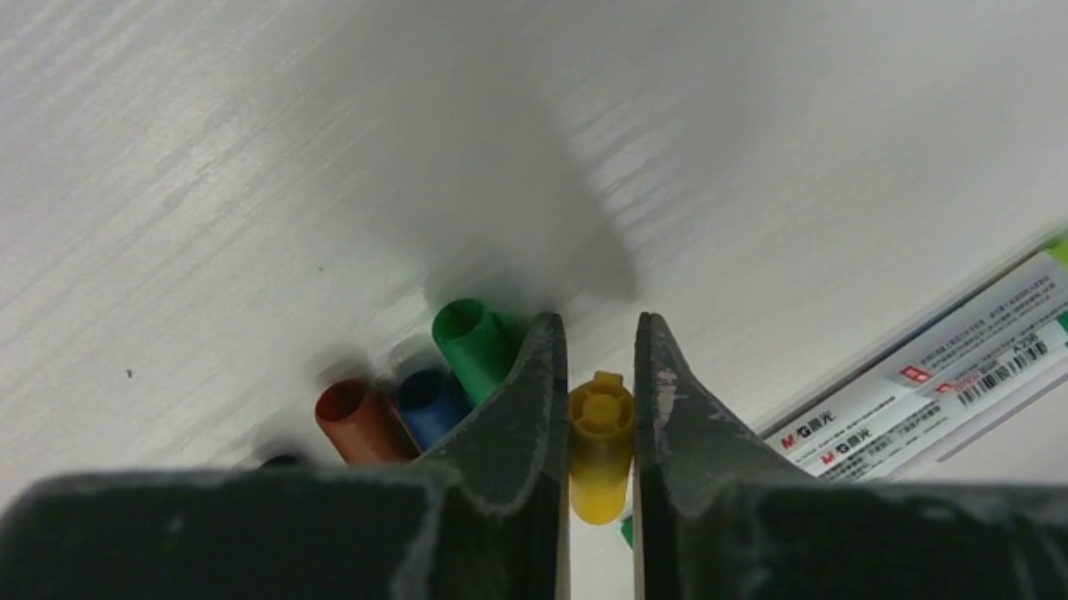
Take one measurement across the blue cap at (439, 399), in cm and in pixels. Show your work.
Actual size ~ 1.3 cm
Endpoints: (403, 422), (460, 386)
Size in pixels = sqrt((460 - 403)**2 + (422 - 386)**2) = 67 px
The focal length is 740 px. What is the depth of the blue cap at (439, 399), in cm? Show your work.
Depth = focal length * actual size / size in pixels = 740 * 1.3 / 67 = 14.4 cm
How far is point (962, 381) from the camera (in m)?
0.197
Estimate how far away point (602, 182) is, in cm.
13.2
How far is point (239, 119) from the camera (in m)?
0.105
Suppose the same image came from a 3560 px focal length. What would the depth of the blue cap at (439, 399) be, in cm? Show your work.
Depth = focal length * actual size / size in pixels = 3560 * 1.3 / 67 = 69.1 cm
